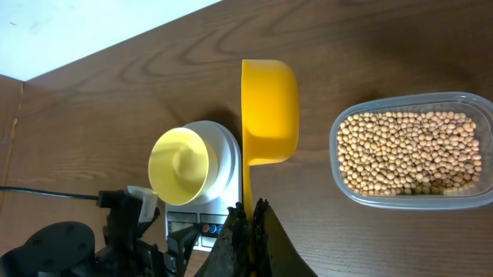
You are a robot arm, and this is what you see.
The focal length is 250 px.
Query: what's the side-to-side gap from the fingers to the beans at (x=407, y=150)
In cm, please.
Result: Right: 18.6 cm.
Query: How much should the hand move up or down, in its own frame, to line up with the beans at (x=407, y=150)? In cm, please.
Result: Down: 6.0 cm.
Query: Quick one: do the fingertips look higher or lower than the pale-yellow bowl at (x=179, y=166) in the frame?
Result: Lower.
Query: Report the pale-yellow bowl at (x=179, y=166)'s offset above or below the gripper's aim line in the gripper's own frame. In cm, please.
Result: Down: 15.4 cm.
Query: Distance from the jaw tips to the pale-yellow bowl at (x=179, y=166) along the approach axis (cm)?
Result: 29.8 cm.
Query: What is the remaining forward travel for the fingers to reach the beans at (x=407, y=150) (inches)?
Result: 7.1 in.
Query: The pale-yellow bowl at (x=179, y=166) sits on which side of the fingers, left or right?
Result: Left.
